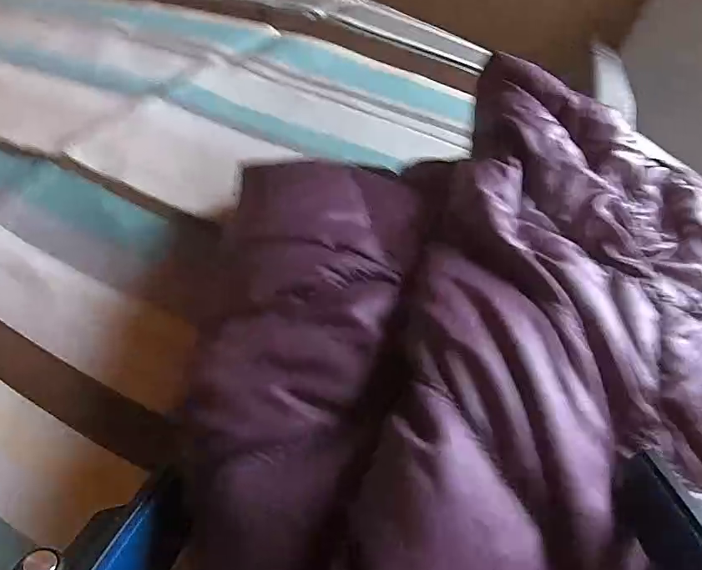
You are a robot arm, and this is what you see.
Range to the point at (x=385, y=346)? In millimetres, please. Answer in a sentence. I'd estimate 106 mm.
Find the distance between the point at (x=470, y=290) and the camera. In millimetres, please. Answer in a sentence. Its depth is about 109 mm.
I need the actual distance from the point at (x=385, y=346) to the point at (x=204, y=28), not the on-screen one. In millimetres, please. Tell me briefly. About 306 mm apart.
Give the 3D distance separating the point at (x=244, y=462) and the point at (x=366, y=7). In millimetres, please. Tell me briefly. 433 mm or so.
What's the distance from my viewpoint to the point at (x=559, y=493)? In millimetres, please. Tell me briefly. 83 mm, roughly.
Please tell me the depth of the point at (x=366, y=7) as seen from the camera. In millimetres, please. Tell me briefly. Approximately 415 mm.
